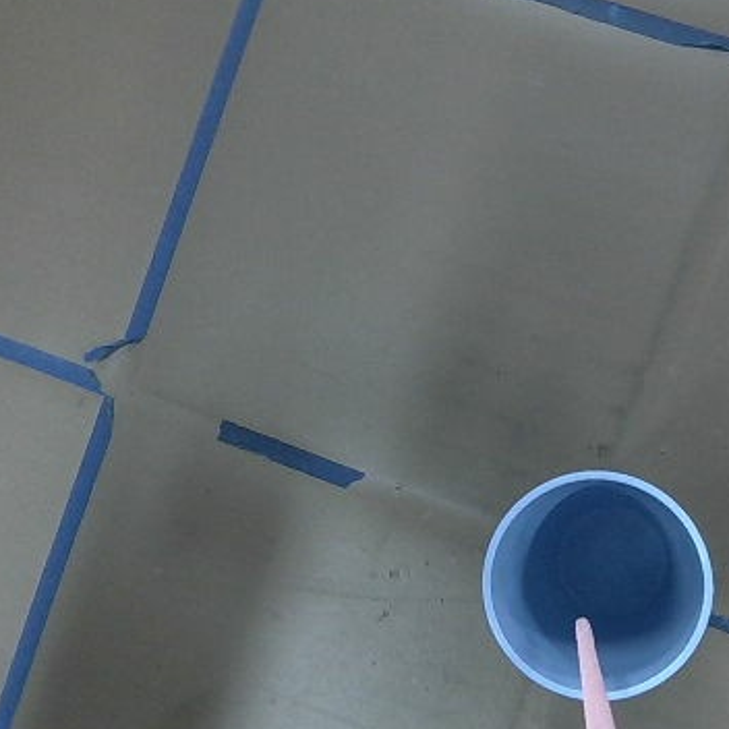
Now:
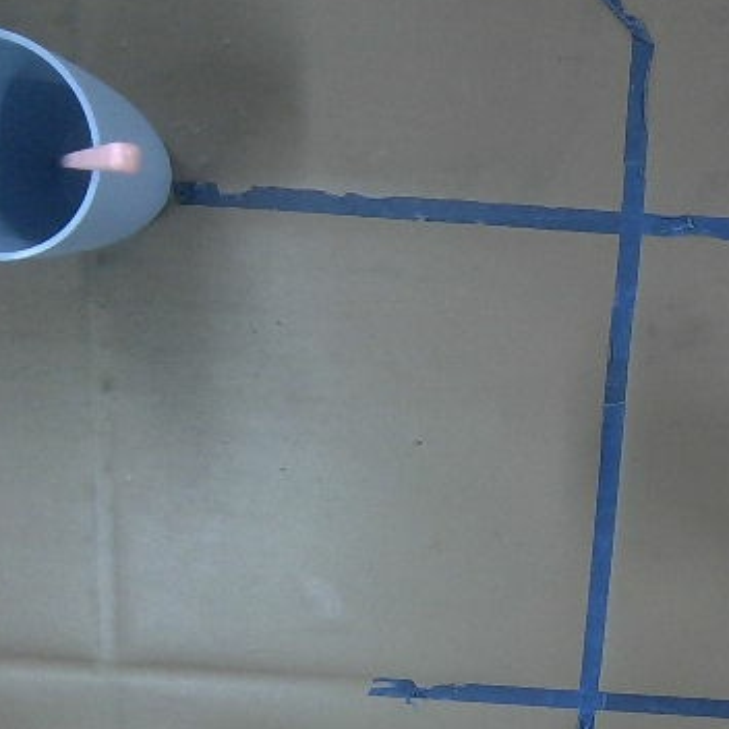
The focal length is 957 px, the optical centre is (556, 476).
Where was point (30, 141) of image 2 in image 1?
[557, 522]
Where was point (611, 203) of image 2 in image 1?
out of view
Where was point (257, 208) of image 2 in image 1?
out of view
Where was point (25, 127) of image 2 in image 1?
[563, 512]
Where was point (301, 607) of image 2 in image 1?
out of view
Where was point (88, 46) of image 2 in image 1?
[629, 440]
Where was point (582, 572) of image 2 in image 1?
out of view
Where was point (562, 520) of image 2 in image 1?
out of view
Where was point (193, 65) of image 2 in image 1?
[725, 487]
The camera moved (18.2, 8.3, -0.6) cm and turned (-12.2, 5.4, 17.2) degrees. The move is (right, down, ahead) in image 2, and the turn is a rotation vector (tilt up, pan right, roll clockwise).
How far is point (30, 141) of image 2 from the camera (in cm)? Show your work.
Match in image 1: (557, 522)
Lens distortion: small
Without the rotation = (557, 522) rotated by (12.2, -5.4, -17.2) degrees = (450, 331)
Disparity in x = 450 - 30 = 420 px
Pixels from centre = 450 - 556 = -106 px
Depth = (focal length * move right - pixels from centre * move ahead) / disparity = (957 * 18.2 - (-106) * (-0.6)) / 420 = (17417.4 - 63.6) / 420 = 17353.8 / 420 = 41.3 cm
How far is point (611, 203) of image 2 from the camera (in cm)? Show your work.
Match in image 1: out of view, so can't triangulate
Depth: about 43.8 cm
